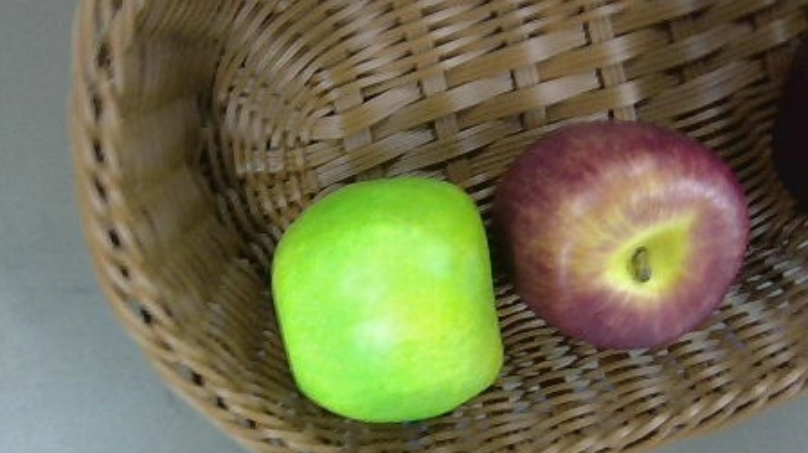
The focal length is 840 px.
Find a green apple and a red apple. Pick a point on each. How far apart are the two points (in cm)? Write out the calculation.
Green apple: pixel (420, 329), depth ≈ 26.6 cm
Red apple: pixel (619, 216), depth ≈ 26.7 cm
Gap across the image ≈ 7.3 cm
Depth gap = 26.7 - 26.6 = 0.1 cm
Distance = √(gap across the image² + depth gap²) = √(7.3² + 0.1²) = 7.3 cm
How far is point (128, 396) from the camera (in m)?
0.346
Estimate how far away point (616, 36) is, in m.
0.314
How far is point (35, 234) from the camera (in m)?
0.324
